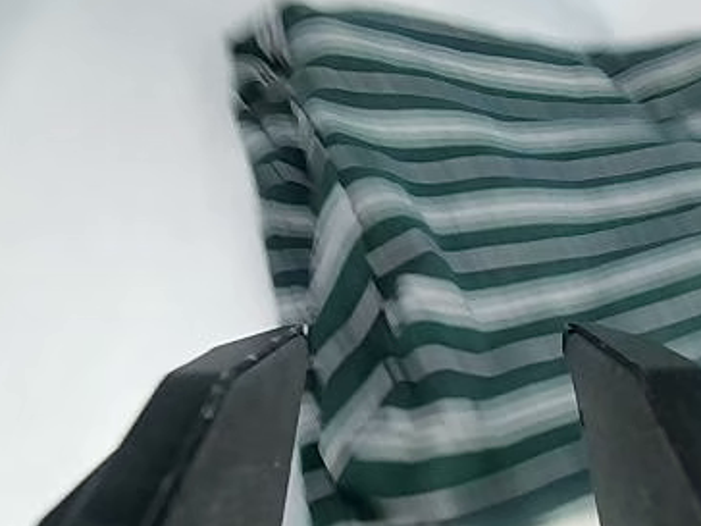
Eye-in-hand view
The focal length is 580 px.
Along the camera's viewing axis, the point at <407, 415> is 15.8 cm out.
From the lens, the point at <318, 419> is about 16.2 cm away.
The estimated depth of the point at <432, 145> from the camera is 24.0 cm.
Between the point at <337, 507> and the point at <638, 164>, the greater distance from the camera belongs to the point at <638, 164>.
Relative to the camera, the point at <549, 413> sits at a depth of 16.7 cm.
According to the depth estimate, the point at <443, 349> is 16.8 cm from the camera.
